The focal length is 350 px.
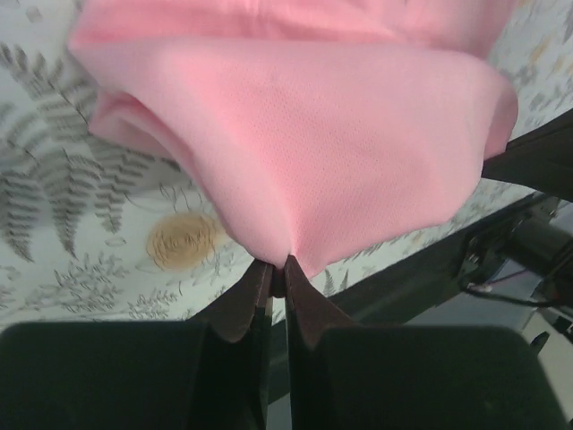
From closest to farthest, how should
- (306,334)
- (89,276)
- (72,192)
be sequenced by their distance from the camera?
(306,334), (72,192), (89,276)

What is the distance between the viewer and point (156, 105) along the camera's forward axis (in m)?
0.13

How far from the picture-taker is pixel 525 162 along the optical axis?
0.725ft

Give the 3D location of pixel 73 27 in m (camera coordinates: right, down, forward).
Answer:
(-0.076, -0.070, 0.128)

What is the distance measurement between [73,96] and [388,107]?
143mm

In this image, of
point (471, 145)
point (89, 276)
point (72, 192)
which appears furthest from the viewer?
point (471, 145)

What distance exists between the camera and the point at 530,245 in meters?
0.42

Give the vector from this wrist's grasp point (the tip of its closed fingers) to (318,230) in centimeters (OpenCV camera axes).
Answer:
(1.8, -1.3, 0.6)

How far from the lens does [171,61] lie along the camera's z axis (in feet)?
0.43

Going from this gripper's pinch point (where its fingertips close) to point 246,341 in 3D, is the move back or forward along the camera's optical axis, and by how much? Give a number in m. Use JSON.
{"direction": "back", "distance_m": 0.082}

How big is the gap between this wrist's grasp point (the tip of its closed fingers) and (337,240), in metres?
0.03

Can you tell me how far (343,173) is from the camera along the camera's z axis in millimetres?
166

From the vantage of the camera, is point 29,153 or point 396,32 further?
point 396,32

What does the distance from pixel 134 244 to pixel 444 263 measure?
35.2 centimetres

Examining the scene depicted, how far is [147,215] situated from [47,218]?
0.04 metres

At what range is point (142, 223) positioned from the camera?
0.18 metres

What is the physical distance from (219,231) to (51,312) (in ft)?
0.32

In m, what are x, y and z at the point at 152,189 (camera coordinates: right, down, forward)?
(-0.064, -0.015, 0.177)

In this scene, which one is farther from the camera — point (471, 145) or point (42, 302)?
point (471, 145)

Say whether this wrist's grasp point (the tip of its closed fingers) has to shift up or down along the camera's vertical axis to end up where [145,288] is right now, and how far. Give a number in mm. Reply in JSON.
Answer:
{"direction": "down", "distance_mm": 23}

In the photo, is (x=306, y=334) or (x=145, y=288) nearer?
(x=306, y=334)

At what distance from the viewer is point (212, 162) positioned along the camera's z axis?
139mm

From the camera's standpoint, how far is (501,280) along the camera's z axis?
53.2 centimetres

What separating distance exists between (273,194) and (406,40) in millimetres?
135

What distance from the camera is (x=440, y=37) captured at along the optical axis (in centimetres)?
21.5

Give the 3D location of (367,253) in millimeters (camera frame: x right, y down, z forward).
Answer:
(78, 31, 311)

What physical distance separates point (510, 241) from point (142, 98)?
0.47m
